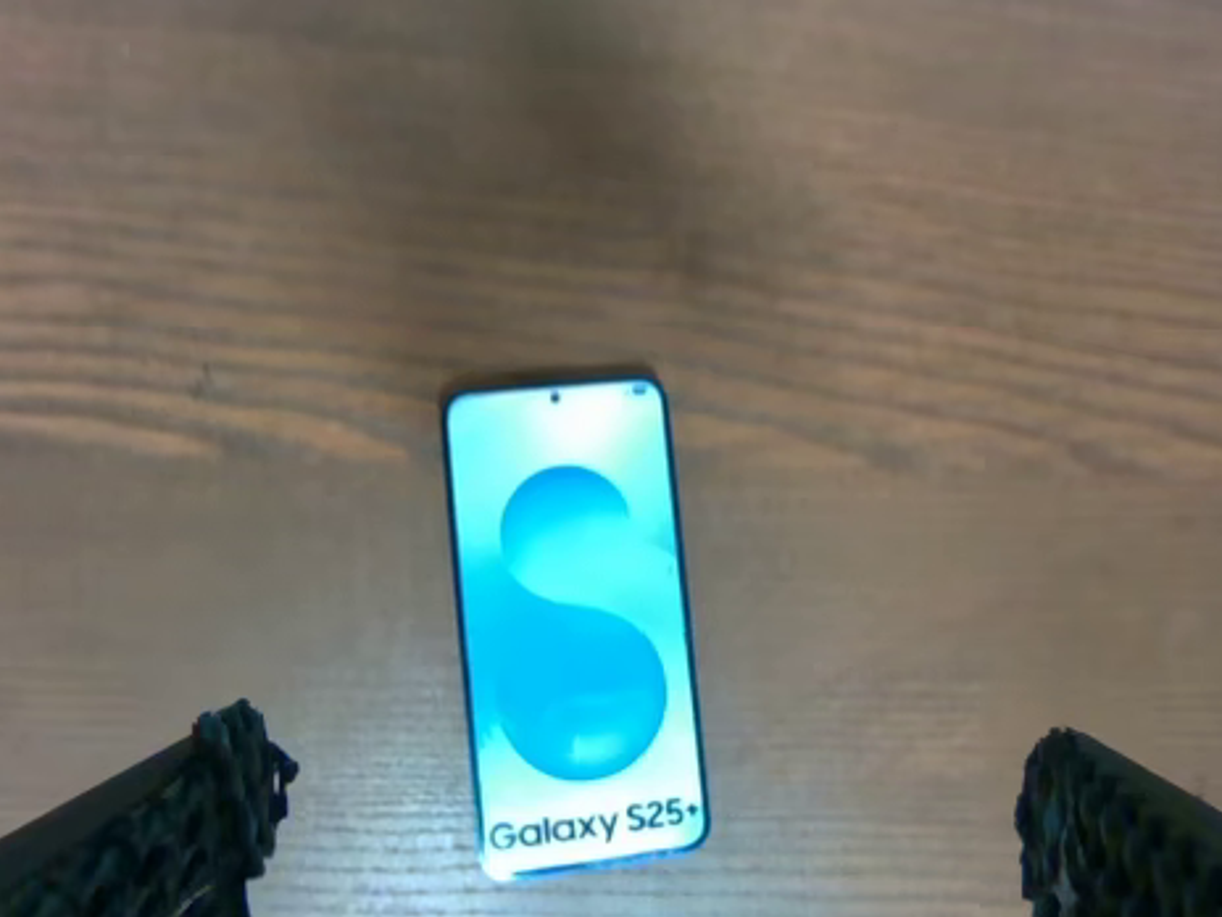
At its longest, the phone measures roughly 159mm.
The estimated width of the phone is 75mm.
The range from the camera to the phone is 284mm.
